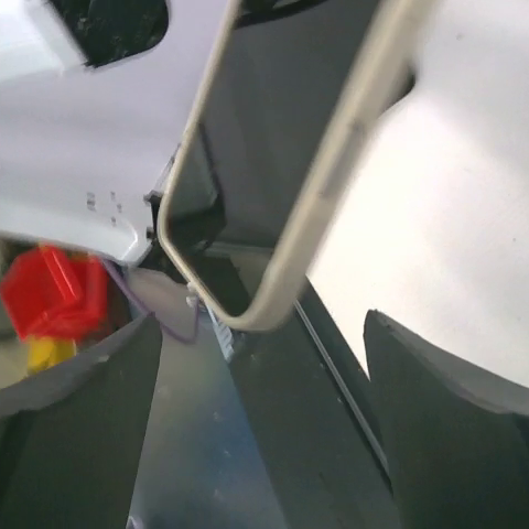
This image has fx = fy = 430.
The phone @ (303, 74) on the left side of the tool? Answer yes or no. no
If I'm looking through this camera, how far away is the phone @ (303, 74)? Tell me briefly. 10.2 centimeters, roughly.
